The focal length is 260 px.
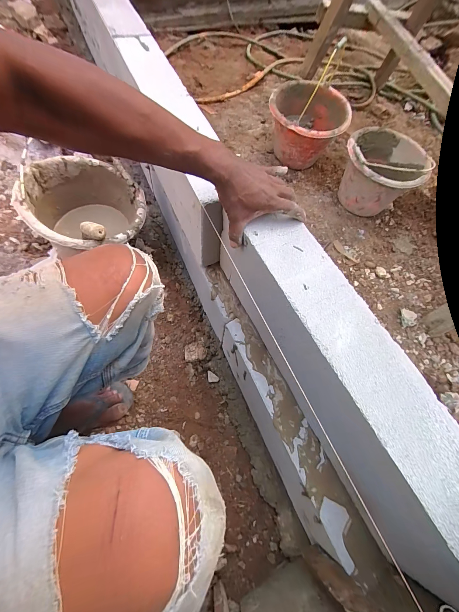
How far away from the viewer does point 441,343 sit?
839 mm

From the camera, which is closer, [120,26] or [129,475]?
[129,475]

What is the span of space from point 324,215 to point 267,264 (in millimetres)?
757

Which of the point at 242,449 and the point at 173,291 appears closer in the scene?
the point at 242,449

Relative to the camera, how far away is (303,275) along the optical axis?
396mm

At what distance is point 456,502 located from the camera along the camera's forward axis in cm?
28.2

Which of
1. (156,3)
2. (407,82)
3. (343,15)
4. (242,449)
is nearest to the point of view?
(242,449)

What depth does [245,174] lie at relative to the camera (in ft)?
1.246

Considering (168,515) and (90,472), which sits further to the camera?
(90,472)

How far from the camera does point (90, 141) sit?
0.287 m

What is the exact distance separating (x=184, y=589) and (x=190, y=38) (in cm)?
238.9

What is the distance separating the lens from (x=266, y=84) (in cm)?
147.7

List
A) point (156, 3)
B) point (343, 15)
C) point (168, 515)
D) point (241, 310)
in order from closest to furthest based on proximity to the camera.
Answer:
point (168, 515)
point (241, 310)
point (343, 15)
point (156, 3)

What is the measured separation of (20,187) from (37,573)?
28.43 inches

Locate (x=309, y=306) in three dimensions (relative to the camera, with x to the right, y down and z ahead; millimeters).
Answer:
(113, 1, 371)

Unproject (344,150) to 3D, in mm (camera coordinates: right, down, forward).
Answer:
(514, -694, 1182)

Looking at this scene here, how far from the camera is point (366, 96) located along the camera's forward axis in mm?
1481

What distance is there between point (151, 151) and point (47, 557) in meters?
0.376

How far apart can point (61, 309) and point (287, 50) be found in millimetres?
2281

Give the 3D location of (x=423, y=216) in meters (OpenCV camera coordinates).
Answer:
(0.817, -0.377, 1.114)

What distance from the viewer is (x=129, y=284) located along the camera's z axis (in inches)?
12.33

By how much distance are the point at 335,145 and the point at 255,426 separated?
129.4 centimetres

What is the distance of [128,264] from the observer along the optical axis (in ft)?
1.046
